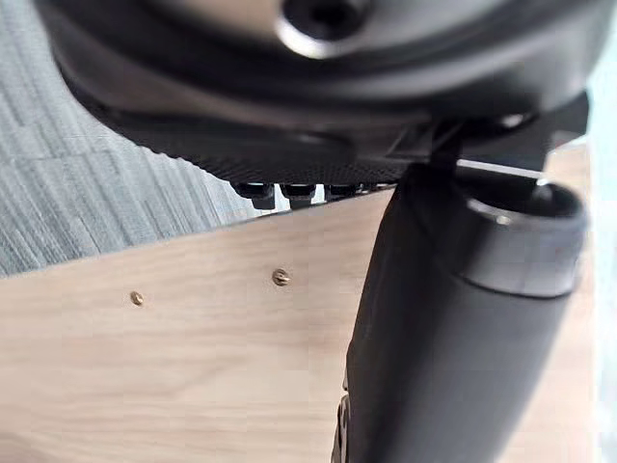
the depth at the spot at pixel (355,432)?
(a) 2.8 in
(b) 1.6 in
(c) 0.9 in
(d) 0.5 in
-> a
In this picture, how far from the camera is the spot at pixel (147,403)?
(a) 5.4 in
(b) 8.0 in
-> b
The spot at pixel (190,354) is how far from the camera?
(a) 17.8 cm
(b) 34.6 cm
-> a
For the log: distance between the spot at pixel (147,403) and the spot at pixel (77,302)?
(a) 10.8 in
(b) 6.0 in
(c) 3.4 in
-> c
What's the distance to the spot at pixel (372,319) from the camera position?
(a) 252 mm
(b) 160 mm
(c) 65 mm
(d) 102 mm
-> c
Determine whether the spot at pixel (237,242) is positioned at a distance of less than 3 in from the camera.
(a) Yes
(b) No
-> b
